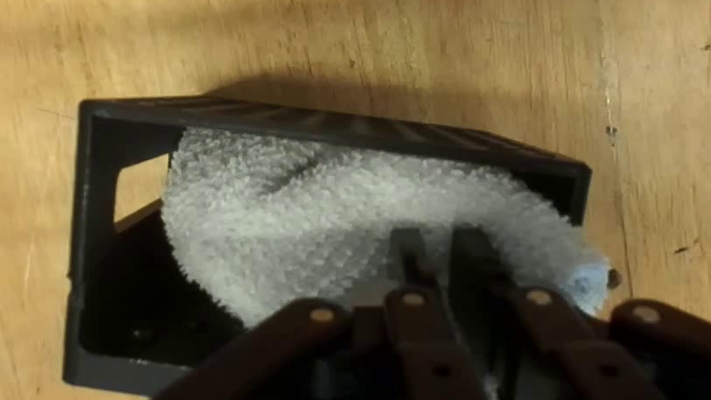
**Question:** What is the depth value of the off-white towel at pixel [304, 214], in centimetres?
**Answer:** The depth is 17.4 cm.

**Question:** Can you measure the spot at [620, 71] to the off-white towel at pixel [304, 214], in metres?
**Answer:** approx 0.188 m

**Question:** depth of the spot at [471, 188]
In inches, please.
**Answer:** I'd say 6.5 in.

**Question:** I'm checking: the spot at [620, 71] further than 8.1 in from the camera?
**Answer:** Yes.

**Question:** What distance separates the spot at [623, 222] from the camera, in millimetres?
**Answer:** Estimated at 305 mm.

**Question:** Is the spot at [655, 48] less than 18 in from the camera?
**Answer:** Yes.

